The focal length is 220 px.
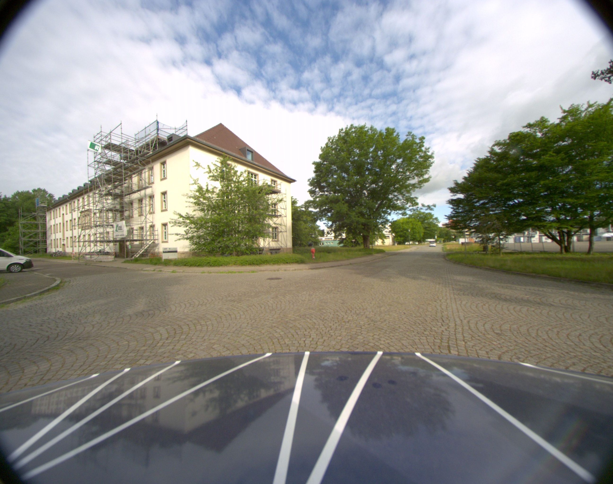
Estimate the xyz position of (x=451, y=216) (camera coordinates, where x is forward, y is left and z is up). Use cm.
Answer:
(2358, -1573, 305)

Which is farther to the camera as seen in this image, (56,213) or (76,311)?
(56,213)

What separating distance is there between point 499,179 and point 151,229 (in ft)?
118

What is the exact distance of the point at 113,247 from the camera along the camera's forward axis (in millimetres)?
32307

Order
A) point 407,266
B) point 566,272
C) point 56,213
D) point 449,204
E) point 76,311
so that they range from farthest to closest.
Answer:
point 56,213 → point 449,204 → point 407,266 → point 566,272 → point 76,311

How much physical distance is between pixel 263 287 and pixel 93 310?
4.90 m

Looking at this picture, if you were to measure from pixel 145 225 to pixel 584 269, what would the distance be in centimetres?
3679

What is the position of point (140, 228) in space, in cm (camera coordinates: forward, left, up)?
(2742, 2133, 201)

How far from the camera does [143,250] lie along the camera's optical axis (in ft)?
74.9

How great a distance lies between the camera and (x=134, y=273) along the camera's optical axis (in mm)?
15238

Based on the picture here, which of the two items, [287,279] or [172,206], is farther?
[172,206]

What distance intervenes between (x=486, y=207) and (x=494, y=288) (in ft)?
61.9

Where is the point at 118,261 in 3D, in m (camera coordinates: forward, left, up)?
(23.83, 20.98, -1.94)

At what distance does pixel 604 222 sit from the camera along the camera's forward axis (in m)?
15.1

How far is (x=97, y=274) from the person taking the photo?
14575mm

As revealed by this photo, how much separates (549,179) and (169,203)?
35685 mm

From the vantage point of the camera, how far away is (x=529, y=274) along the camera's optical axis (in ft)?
33.4

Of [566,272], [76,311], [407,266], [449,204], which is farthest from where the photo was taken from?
[449,204]

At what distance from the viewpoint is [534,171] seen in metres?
18.7

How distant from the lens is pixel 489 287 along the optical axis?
8059mm

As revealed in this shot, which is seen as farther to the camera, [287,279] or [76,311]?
[287,279]

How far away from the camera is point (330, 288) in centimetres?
820

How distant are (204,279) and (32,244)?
8673 cm
